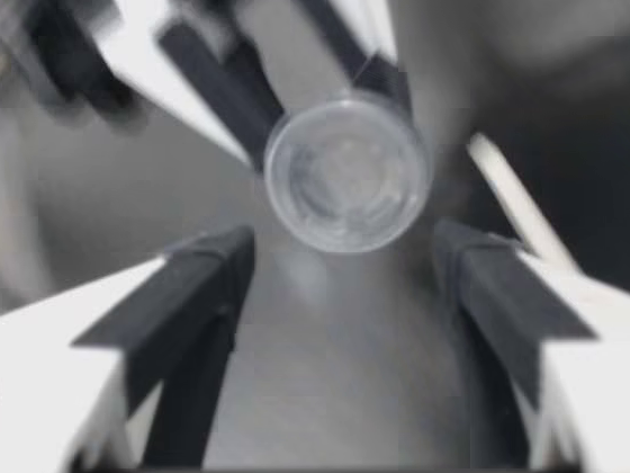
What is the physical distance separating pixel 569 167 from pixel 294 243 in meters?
0.14

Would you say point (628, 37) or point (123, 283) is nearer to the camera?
point (123, 283)

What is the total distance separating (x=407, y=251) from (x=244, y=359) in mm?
109

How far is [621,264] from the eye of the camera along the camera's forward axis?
0.26 metres

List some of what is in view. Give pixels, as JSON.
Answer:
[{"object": "cup", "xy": [347, 173]}]

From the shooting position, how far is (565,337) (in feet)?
0.22

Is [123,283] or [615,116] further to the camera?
[615,116]

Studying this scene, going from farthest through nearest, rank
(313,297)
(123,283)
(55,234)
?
1. (55,234)
2. (313,297)
3. (123,283)

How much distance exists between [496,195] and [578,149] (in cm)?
3.8

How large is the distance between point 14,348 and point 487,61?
28.7cm

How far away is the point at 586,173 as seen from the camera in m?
0.28

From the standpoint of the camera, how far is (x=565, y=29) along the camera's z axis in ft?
0.99

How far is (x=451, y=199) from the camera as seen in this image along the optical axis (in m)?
0.32

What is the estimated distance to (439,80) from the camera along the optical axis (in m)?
0.34

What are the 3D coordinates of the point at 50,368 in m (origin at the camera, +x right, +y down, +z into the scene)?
(-0.024, 0.012, 0.066)

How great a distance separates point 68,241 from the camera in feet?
1.65

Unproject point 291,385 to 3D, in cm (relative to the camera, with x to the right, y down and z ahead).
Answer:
(-1.1, 7.3, 35.0)

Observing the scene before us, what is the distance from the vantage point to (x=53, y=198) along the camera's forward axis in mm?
524
